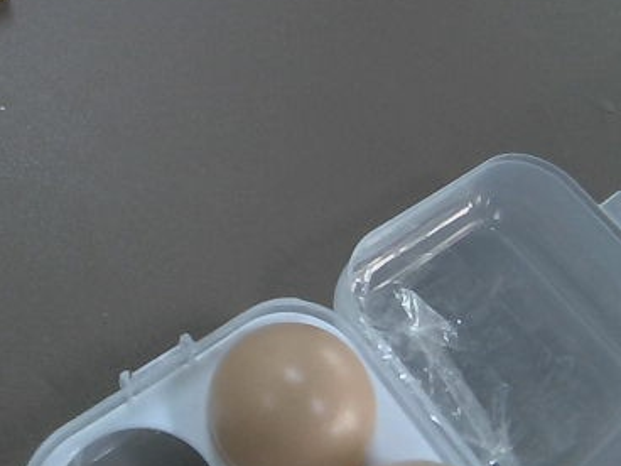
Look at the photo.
[request] Estimate depth: point (154, 252). Measure in mm.
[reply] about 253 mm
[request] How far back from the lens is point (510, 338) in mm?
[reply] about 269 mm
[request] From where this photo was taken, how far away is point (515, 222) in mm?
[reply] about 287 mm
[request] Is point (232, 31) more than 160 mm from where the picture was taken? True or false?
[reply] true
[request] Point (365, 102) to point (232, 31), how far in mm?
[reply] about 59 mm
[request] Does point (518, 235) fall at a range of less than 600 mm from the camera? True or false?
[reply] true
[request] What's the camera's distance to point (608, 260) in mm?
[reply] about 275 mm
[request] For the log: distance between point (515, 222) and point (518, 235) in mm?
[reply] about 5 mm
